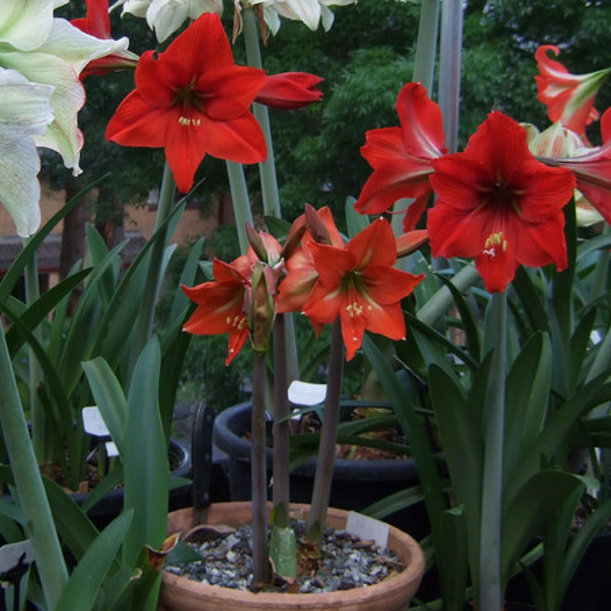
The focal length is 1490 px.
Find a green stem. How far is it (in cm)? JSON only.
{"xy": [14, 417], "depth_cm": 123.1}
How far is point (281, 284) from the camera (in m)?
1.361
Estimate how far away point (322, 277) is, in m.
1.354
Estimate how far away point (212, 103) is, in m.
1.383
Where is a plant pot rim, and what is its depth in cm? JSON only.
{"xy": [291, 603], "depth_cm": 134.9}
